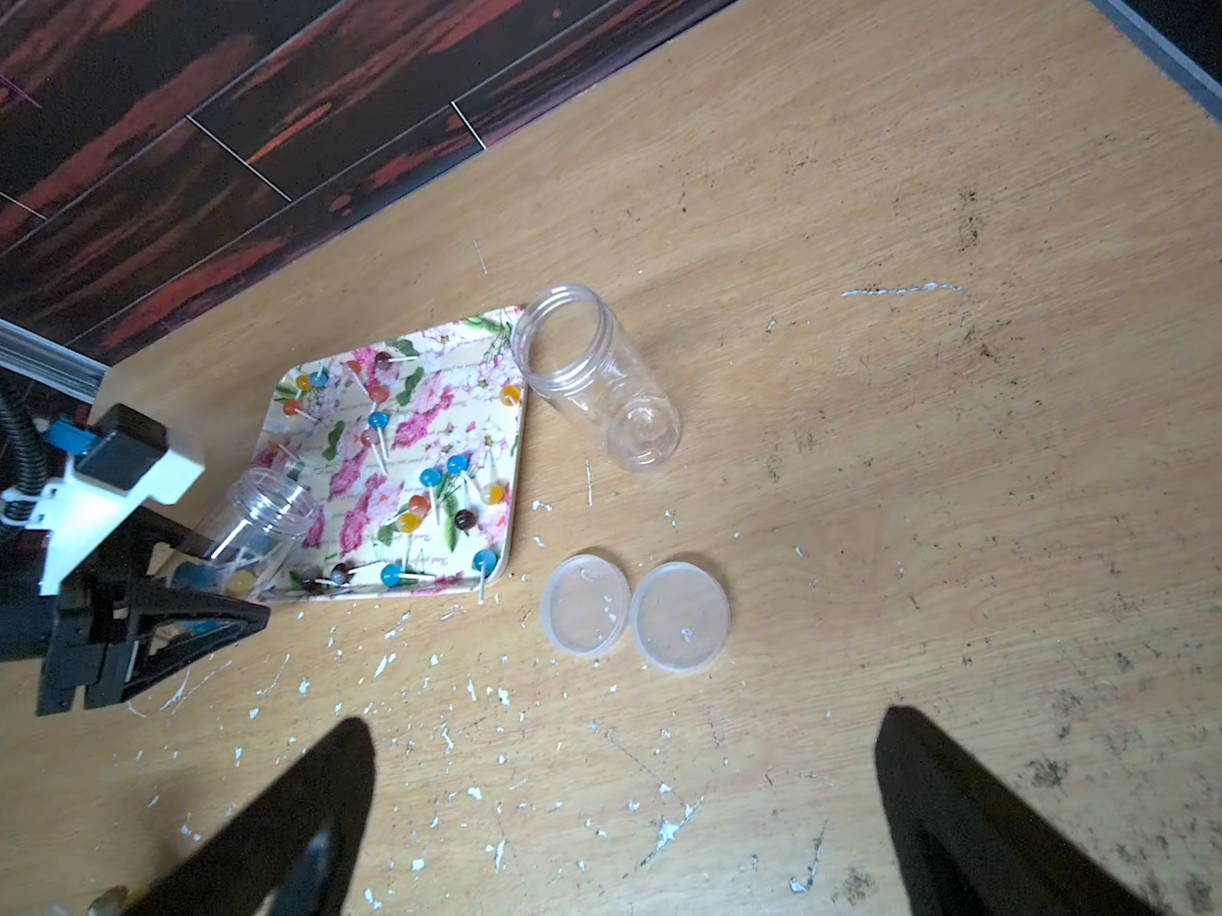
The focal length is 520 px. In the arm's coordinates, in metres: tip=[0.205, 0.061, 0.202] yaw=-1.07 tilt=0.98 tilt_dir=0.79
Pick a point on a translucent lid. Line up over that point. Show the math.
Translucent lid: at (682, 617)
Going straight down, the gripper lands at: (777, 731)
Error right in the image ~ -0.043 m
Error up in the image ~ 0.052 m
Image right, in the arm's axes = (cos(yaw), sin(yaw)) = (cos(-1.07), sin(-1.07)) = (0.480, -0.877)
Image up, in the arm's axes = (-sin(yaw), cos(yaw)) = (0.877, 0.480)
Move = error right * image right + error up * image up = -0.043 * (0.480, -0.877) + 0.052 * (0.877, 0.480) = (0.025, 0.063) m
Goal = tip + move = (0.205, 0.061) + (0.025, 0.063) = (0.230, 0.124) m
Distance to move = sqrt(0.025**2 + 0.063**2) = 0.068 m
Lined up already (within 0.02 m)? 0.068 >= 0.02, so no
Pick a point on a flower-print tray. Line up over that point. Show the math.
Flower-print tray: at (443, 377)
Going straight down, the gripper lands at: (777, 731)
Error right in the image ~ -0.244 m
Error up in the image ~ 0.246 m
Image right, in the arm's axes = (cos(yaw), sin(yaw)) = (cos(-1.07), sin(-1.07)) = (0.480, -0.877)
Image up, in the arm's axes = (-sin(yaw), cos(yaw)) = (0.877, 0.480)
Move = error right * image right + error up * image up = -0.244 * (0.480, -0.877) + 0.246 * (0.877, 0.480) = (0.099, 0.332) m
Goal = tip + move = (0.205, 0.061) + (0.099, 0.332) = (0.304, 0.393) m
Distance to move = sqrt(0.099**2 + 0.332**2) = 0.346 m
Lined up already (within 0.02 m)? 0.346 >= 0.02, so no
